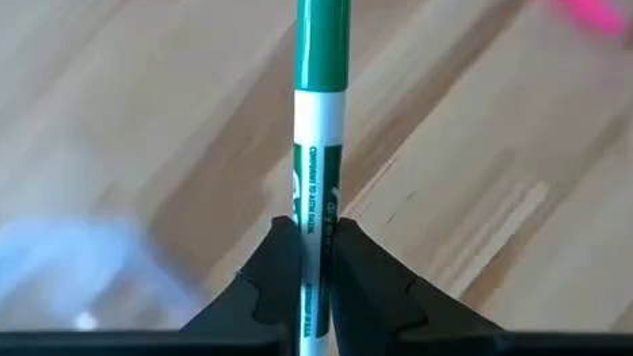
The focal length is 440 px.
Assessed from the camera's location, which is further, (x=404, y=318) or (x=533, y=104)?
(x=533, y=104)

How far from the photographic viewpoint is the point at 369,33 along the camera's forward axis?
0.23m

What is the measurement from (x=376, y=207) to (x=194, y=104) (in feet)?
0.36

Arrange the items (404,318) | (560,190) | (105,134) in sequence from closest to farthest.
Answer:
(404,318), (105,134), (560,190)

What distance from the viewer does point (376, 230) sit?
0.25m

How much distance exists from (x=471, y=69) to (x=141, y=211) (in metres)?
0.19

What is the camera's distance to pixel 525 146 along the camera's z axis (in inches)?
10.36

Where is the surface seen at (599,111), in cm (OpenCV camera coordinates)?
(16.8, -4.0, 27.3)

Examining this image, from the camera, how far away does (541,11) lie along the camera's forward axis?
0.844 ft

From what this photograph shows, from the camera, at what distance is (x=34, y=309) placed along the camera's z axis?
206 mm

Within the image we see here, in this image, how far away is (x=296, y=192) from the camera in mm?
103

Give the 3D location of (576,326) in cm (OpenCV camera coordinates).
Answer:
(15.9, 9.2, 28.4)

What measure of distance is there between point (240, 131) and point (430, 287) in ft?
0.54

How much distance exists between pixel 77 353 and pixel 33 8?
0.22m

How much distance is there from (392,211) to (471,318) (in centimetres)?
18.3

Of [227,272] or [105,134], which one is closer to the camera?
[105,134]

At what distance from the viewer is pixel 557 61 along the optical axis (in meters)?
0.26

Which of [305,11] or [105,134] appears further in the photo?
[105,134]

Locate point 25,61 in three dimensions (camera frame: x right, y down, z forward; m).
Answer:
(-0.138, -0.055, 0.195)

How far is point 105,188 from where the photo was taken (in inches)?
8.24

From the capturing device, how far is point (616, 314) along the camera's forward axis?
0.29 metres

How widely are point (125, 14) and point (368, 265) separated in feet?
0.61

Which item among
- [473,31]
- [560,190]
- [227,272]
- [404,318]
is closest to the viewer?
[404,318]
